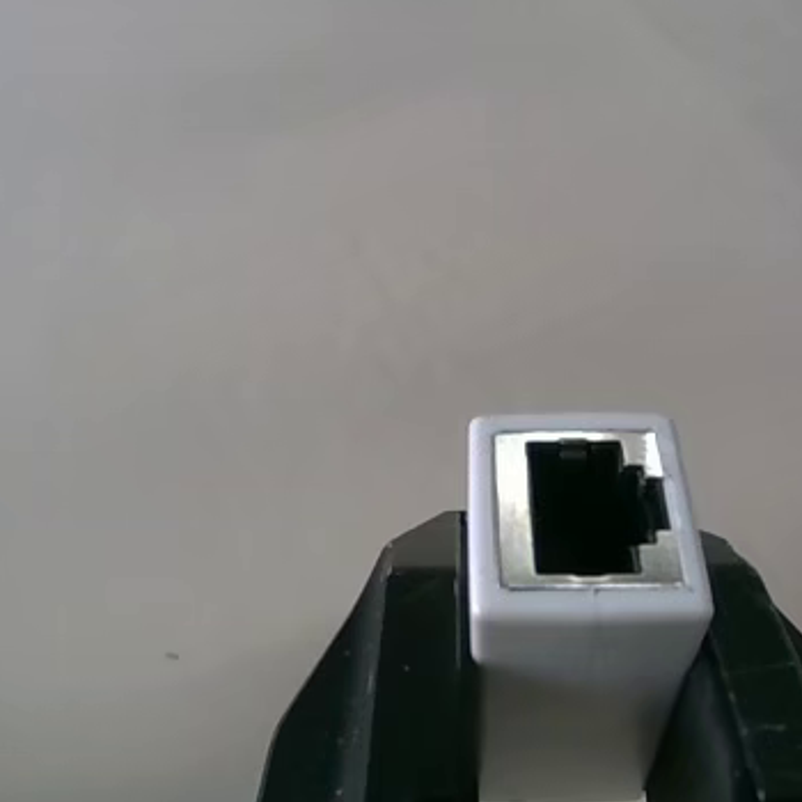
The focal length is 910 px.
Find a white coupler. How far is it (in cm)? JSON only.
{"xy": [585, 610], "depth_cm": 6.8}
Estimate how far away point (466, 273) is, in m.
0.17
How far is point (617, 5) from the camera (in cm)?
21.9
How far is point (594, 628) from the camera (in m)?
0.07
